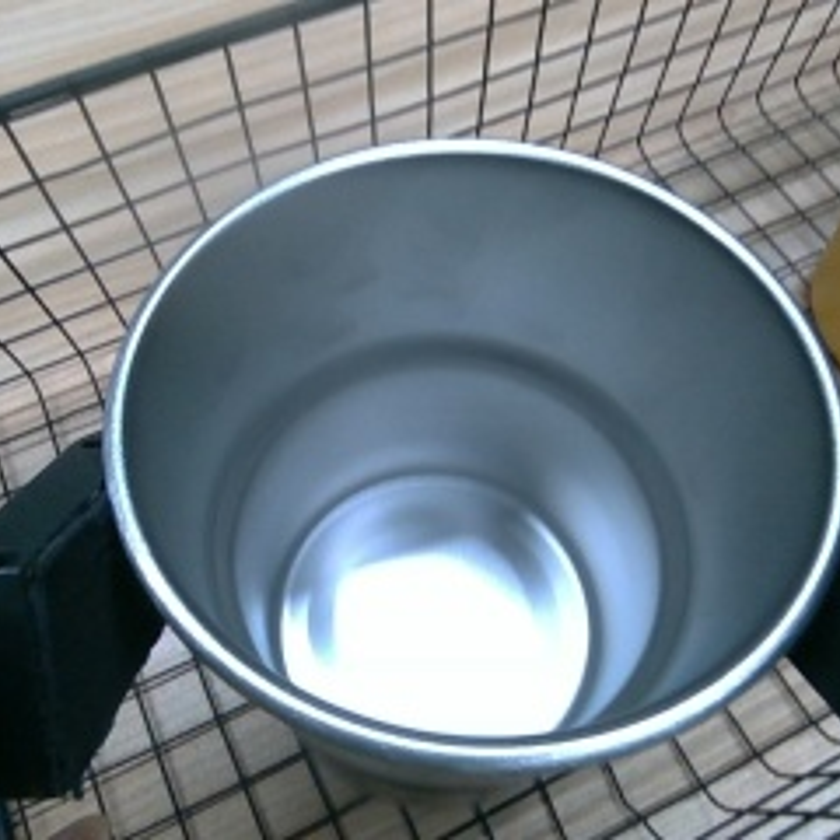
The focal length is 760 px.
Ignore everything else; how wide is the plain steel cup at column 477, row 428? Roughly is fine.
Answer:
69 mm
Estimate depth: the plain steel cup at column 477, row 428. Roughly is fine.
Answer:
127 mm
